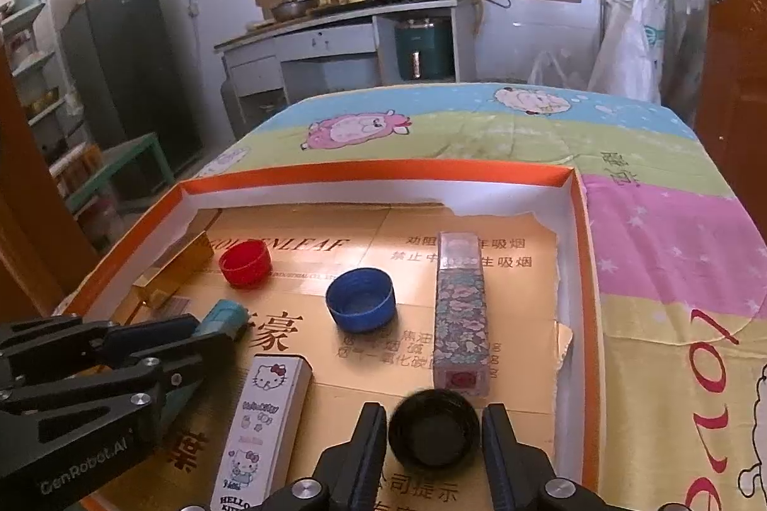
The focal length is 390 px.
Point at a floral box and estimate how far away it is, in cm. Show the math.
Position in the image: (462, 311)
Edge pixels: (435, 315), (486, 315)
Size in the image = 486 − 435 = 51 px
Real size ≈ 1.9 cm
Distance = focal length × real size ÷ size in the image = 390 × 1.9 ÷ 51 = 14.5 cm
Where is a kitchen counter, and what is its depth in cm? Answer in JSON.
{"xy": [344, 28], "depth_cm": 125.4}
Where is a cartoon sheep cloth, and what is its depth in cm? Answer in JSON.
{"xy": [697, 273], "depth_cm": 18.4}
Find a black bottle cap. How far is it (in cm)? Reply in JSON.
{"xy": [435, 429], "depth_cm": 12.3}
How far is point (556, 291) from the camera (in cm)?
17.5
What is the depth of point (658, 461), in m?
0.120
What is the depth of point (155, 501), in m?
0.120
